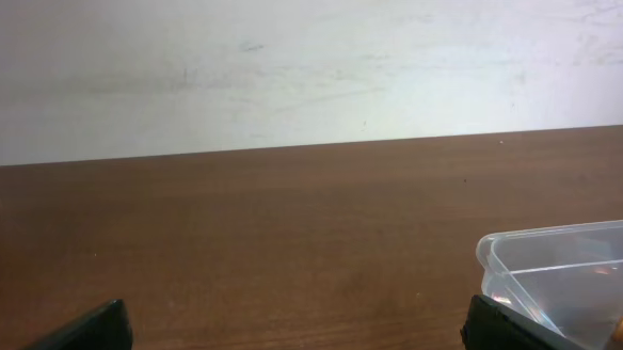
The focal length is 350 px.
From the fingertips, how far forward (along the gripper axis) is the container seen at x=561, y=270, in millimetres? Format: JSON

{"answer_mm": 135}

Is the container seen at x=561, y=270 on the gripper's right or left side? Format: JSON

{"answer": "right"}

